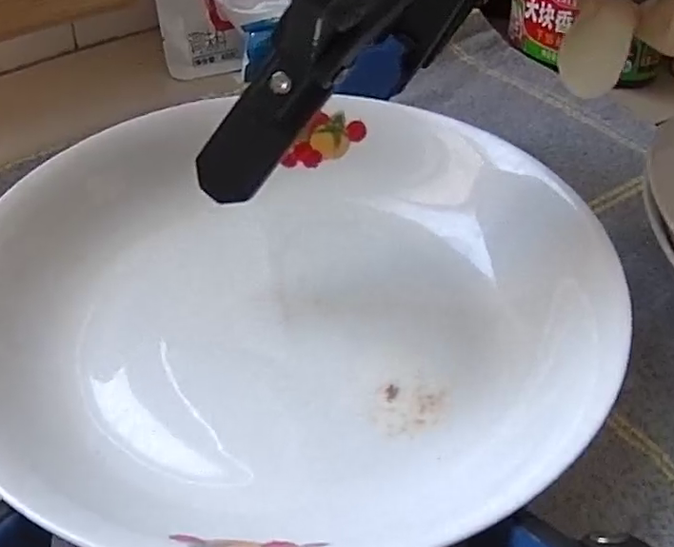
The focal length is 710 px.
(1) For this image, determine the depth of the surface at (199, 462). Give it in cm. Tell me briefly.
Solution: The range from the camera to the surface at (199, 462) is 15.3cm.
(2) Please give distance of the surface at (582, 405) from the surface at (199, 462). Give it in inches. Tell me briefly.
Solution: Measured in 3D, the distance from the surface at (582, 405) to the surface at (199, 462) is 3.3in.
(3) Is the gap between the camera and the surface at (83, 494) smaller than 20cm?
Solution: Yes.
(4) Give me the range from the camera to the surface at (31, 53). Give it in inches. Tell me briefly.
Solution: The camera is separated from the surface at (31, 53) by 14.6in.
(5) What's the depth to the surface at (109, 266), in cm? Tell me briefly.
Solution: The distance from the camera to the surface at (109, 266) is 19.0cm.
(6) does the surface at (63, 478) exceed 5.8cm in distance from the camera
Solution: Yes.
